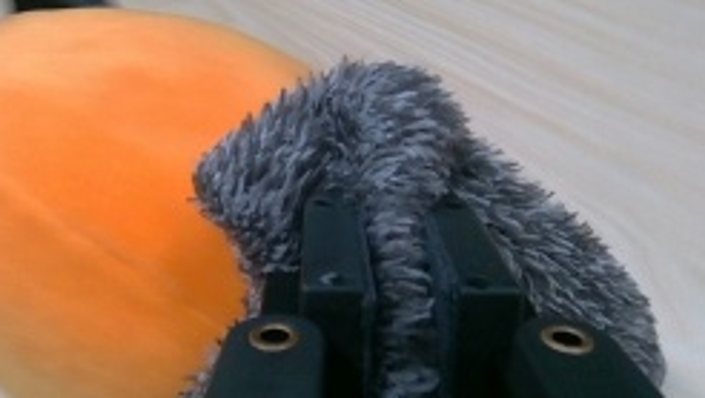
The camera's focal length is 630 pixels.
* **viewer distance to the surface at (1, 73):** 11.9 cm
* **the surface at (50, 127) camera distance:** 11.2 cm
* **lens-to-surface at (416, 387) distance:** 8.1 cm
* **camera-to-surface at (222, 133) distance:** 12.2 cm
* **the surface at (130, 87) distance from lens:** 12.1 cm
* **the surface at (101, 4) or the surface at (98, 15) in front:** the surface at (98, 15)
* **the surface at (222, 133)–the surface at (416, 387) distance:** 6.6 cm
* **3D dist the surface at (130, 87) to the surface at (98, 15):** 3.3 cm
